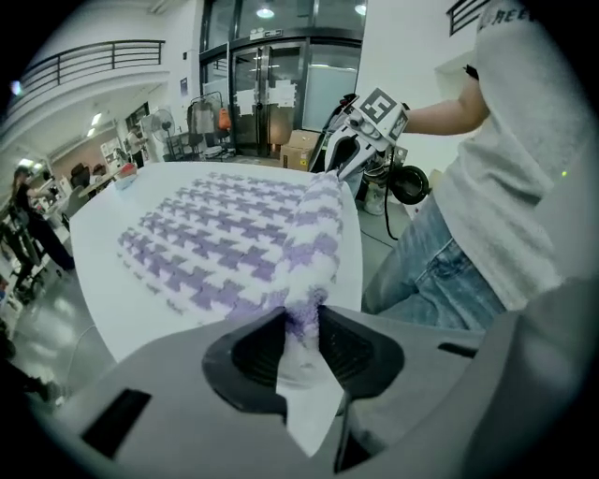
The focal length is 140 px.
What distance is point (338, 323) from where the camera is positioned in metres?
0.074

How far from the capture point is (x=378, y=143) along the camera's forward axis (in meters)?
0.220

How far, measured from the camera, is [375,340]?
0.049 m

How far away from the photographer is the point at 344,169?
270 millimetres

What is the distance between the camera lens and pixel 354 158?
25.5 centimetres

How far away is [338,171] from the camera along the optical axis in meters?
0.280

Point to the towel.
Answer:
[216, 244]
